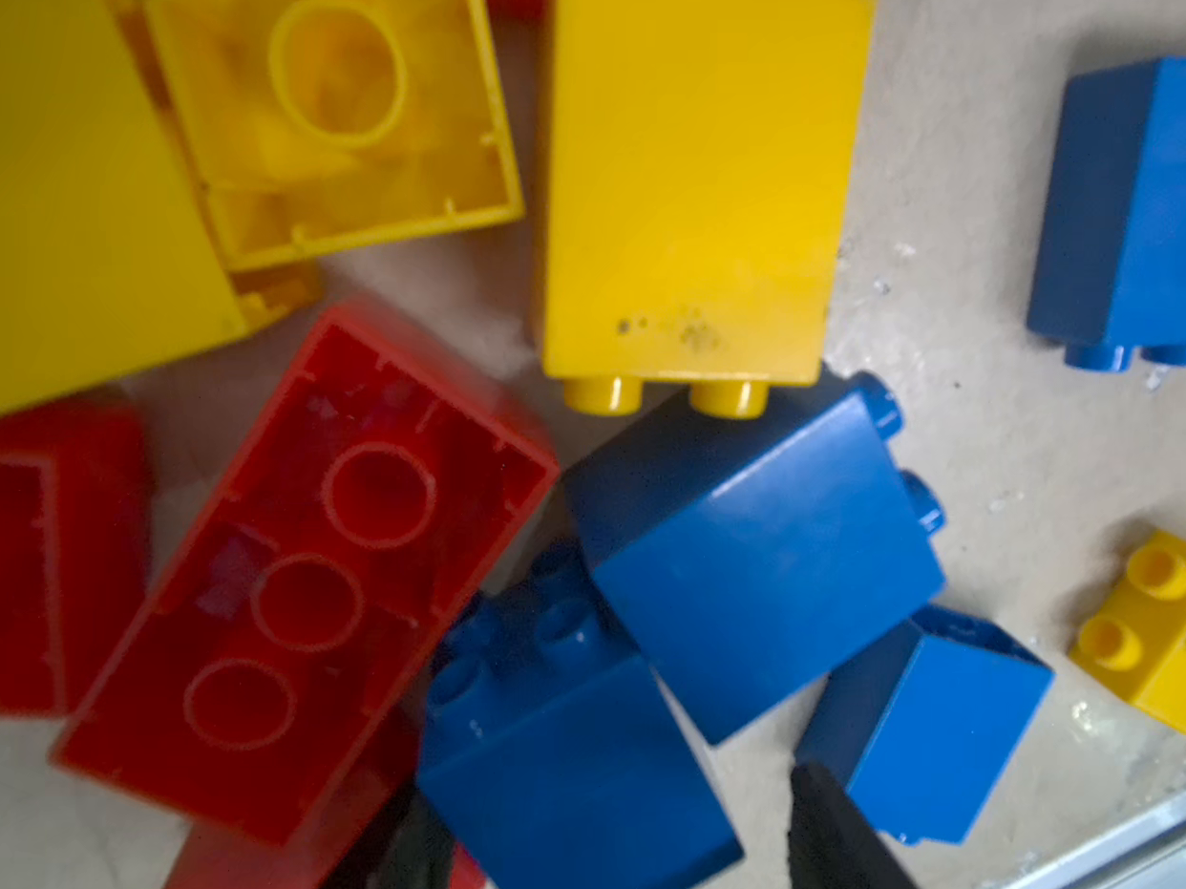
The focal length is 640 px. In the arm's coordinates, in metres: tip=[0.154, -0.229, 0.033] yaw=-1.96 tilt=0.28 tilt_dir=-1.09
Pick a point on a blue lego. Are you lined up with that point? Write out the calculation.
Blue lego: pixel (573, 802)
Spot straight below the gripper: (618, 805)
Error right in the picture ≈ -0.007 m
Error up in the picture ≈ 0.006 m
Picture right, in the arm's axes = (cos(yaw), sin(yaw)) = (cos(-1.96), sin(-1.96)) = (-0.379, -0.925)
Picture up, in the arm's axes = (-sin(yaw), cos(yaw)) = (0.925, -0.379)
Move = error right * picture right + error up * picture up = -0.007 * (-0.379, -0.925) + 0.006 * (0.925, -0.379) = (0.008, 0.004) m
Target = tip + move = (0.154, -0.229) + (0.008, 0.004) = (0.162, -0.225) m
Distance to move = sqrt(0.008^2 + 0.004^2) = 0.009 m
Lined up (within 0.02 m)? 0.009 < 0.02, so yes
